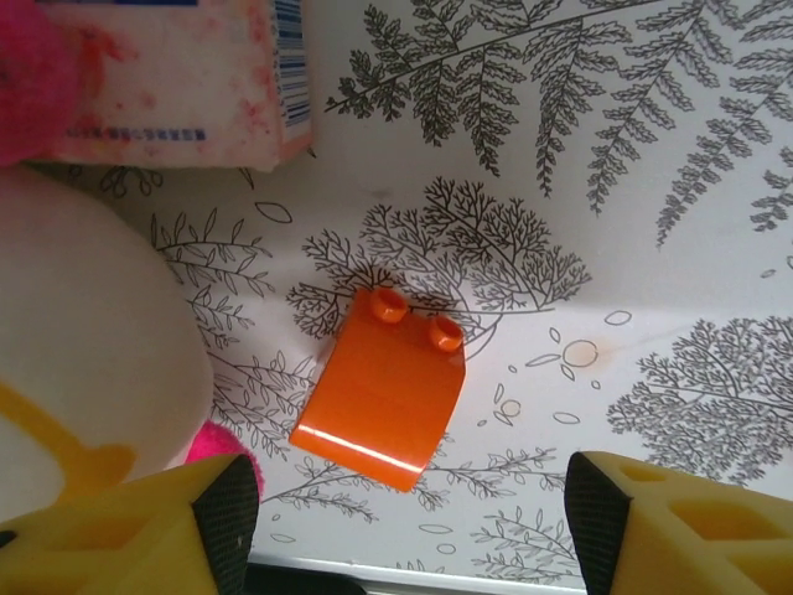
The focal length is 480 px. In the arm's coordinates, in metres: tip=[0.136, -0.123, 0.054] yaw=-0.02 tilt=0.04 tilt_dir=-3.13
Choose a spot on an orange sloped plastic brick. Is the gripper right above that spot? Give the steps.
Orange sloped plastic brick: at (382, 403)
Spot straight below the gripper: (412, 417)
Offset right in the image: about -0.006 m
Offset up in the image: about 0.003 m
Image right, in the arm's axes = (cos(yaw), sin(yaw)) = (cos(-0.02), sin(-0.02)) = (1.000, -0.020)
Image up, in the arm's axes = (-sin(yaw), cos(yaw)) = (0.020, 1.000)
Move = offset right * image right + offset up * image up = -0.006 * (1.000, -0.020) + 0.003 * (0.020, 1.000) = (-0.006, 0.003) m
New position = tip + move = (0.136, -0.123) + (-0.006, 0.003) = (0.130, -0.120) m
Distance to move = sqrt((-0.006)^2 + 0.003^2) = 0.007 m
Lined up (within 0.02 m)? 0.007 < 0.02, so yes
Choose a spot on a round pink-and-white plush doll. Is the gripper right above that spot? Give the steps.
Round pink-and-white plush doll: at (87, 360)
Spot straight below the gripper: (412, 417)
Offset right in the image: about -0.054 m
Offset up in the image: about 0.028 m
Image right, in the arm's axes = (cos(yaw), sin(yaw)) = (cos(-0.02), sin(-0.02)) = (1.000, -0.020)
Image up, in the arm's axes = (-sin(yaw), cos(yaw)) = (0.020, 1.000)
Move = offset right * image right + offset up * image up = -0.054 * (1.000, -0.020) + 0.028 * (0.020, 1.000) = (-0.053, 0.029) m
New position = tip + move = (0.136, -0.123) + (-0.053, 0.029) = (0.083, -0.094) m
Distance to move = sqrt((-0.053)^2 + 0.029^2) = 0.060 m
Lined up (within 0.02 m)? 0.060 >= 0.02, so no
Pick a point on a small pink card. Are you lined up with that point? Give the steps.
Small pink card: at (174, 87)
Spot straight below the gripper: (412, 417)
Offset right in the image: about -0.038 m
Offset up in the image: about 0.069 m
Image right, in the arm's axes = (cos(yaw), sin(yaw)) = (cos(-0.02), sin(-0.02)) = (1.000, -0.020)
Image up, in the arm's axes = (-sin(yaw), cos(yaw)) = (0.020, 1.000)
Move = offset right * image right + offset up * image up = -0.038 * (1.000, -0.020) + 0.069 * (0.020, 1.000) = (-0.037, 0.070) m
New position = tip + move = (0.136, -0.123) + (-0.037, 0.070) = (0.099, -0.053) m
Distance to move = sqrt((-0.037)^2 + 0.070^2) = 0.079 m
Lined up (within 0.02 m)? 0.079 >= 0.02, so no
